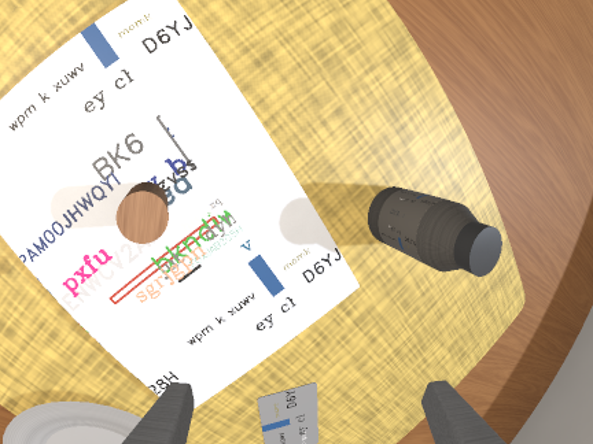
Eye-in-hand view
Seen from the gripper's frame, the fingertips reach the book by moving 48 mm left, 35 mm up and 131 mm forward.
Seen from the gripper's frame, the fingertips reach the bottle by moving 81 mm right, 10 mm up and 113 mm forward.
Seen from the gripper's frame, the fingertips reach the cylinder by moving 72 mm left, 31 mm up and 78 mm forward.
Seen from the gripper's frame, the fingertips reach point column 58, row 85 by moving 133 mm left, 99 mm up and 109 mm forward.
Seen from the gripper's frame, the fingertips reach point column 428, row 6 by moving 111 mm right, 171 mm up and 216 mm forward.
